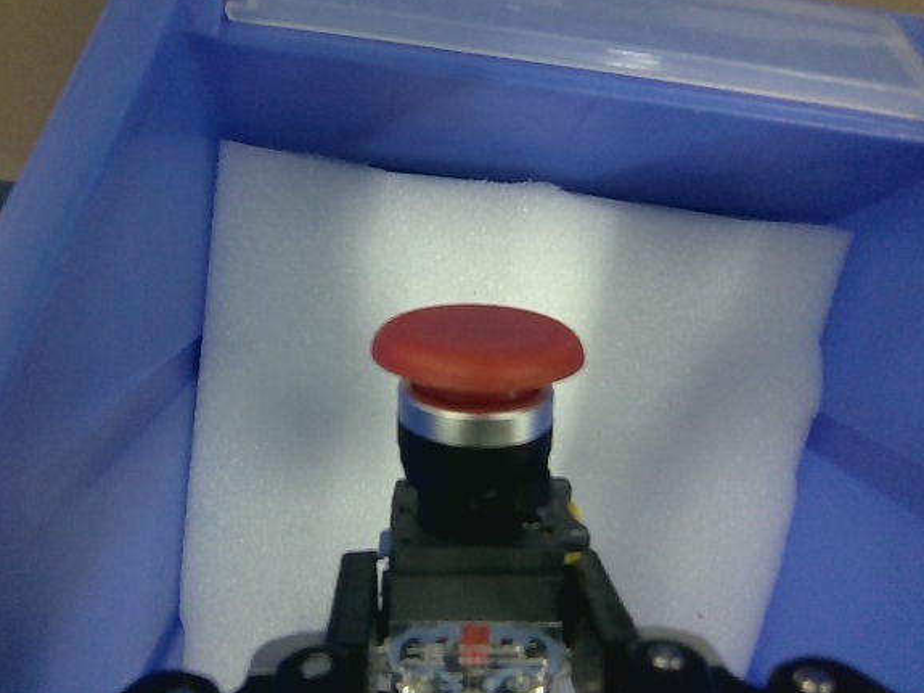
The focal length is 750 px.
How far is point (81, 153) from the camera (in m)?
0.122
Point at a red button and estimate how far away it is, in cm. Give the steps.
Pixel: (479, 349)
Opposite edges: (373, 357), (584, 357)
Apparent span = 584 - 373 = 211 px
Actual span ≈ 4.1 cm
Depth = focal length × actual span / apparent span = 750 × 4.1 / 211 = 14.6 cm
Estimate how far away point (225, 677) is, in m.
0.222
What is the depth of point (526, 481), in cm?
14.3
